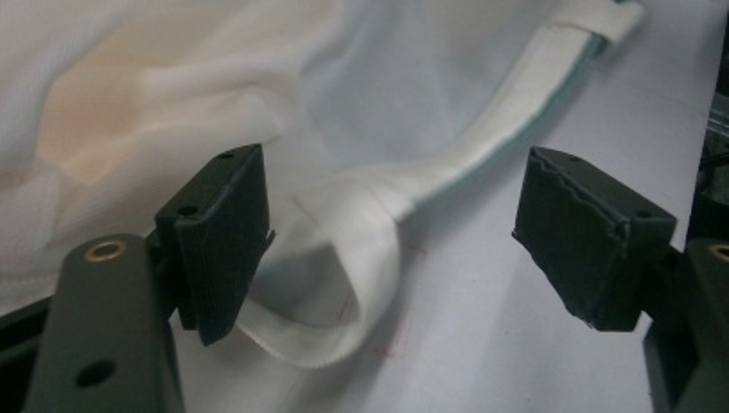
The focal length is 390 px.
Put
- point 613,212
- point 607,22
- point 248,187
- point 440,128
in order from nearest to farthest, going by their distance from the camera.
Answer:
1. point 613,212
2. point 248,187
3. point 440,128
4. point 607,22

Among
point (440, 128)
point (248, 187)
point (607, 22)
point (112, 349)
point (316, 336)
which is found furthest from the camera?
point (607, 22)

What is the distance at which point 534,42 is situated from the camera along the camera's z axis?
0.698ft

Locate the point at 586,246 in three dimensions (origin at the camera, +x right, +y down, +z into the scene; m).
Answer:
(0.046, 0.008, 0.080)

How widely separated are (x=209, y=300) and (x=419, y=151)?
0.397 ft

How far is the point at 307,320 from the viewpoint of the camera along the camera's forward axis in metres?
0.130

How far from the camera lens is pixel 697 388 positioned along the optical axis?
0.057 metres

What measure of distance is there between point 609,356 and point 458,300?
57 millimetres

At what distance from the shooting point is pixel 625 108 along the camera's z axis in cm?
20.2

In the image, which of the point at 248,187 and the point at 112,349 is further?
the point at 248,187

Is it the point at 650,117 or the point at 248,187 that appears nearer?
the point at 248,187

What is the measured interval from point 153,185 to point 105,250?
2.78 inches

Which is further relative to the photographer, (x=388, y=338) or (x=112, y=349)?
(x=388, y=338)

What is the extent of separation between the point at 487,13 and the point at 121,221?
209mm

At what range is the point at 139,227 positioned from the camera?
0.447 ft

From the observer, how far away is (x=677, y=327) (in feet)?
0.219

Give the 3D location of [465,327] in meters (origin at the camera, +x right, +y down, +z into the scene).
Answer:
(0.037, 0.045, 0.142)

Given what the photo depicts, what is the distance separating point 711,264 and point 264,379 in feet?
0.405

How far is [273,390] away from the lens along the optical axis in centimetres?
12.9

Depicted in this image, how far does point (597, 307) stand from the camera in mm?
79

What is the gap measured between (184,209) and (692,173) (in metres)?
0.221

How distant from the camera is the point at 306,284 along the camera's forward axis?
135mm

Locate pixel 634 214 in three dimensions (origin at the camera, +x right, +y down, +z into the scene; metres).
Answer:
(0.051, 0.002, 0.073)
